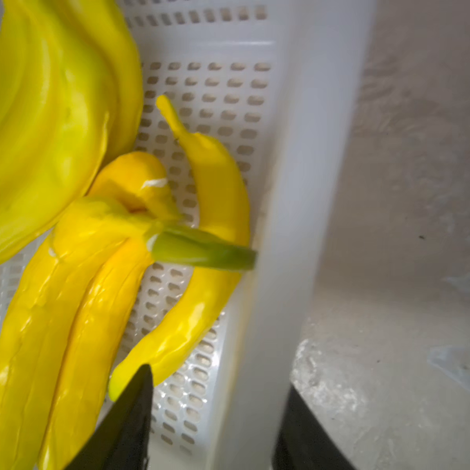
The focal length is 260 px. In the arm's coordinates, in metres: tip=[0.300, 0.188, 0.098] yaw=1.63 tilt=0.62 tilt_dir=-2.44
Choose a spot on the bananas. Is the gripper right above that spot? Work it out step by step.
Bananas: pixel (65, 326)
Going straight down, the gripper lands at: (264, 317)
Error right in the image ≈ -0.098 m
Error up in the image ≈ 0.001 m
Image right, in the arm's axes = (cos(yaw), sin(yaw)) = (cos(1.63), sin(1.63)) = (-0.059, 0.998)
Image up, in the arm's axes = (-sin(yaw), cos(yaw)) = (-0.998, -0.059)
Move = error right * image right + error up * image up = -0.098 * (-0.059, 0.998) + 0.001 * (-0.998, -0.059) = (0.005, -0.098) m
Goal = tip + move = (0.300, 0.188) + (0.005, -0.098) = (0.305, 0.090) m
Length of the move = sqrt(0.005^2 + (-0.098)^2) = 0.098 m
Lined up (within 0.02 m)? 0.098 >= 0.02, so no
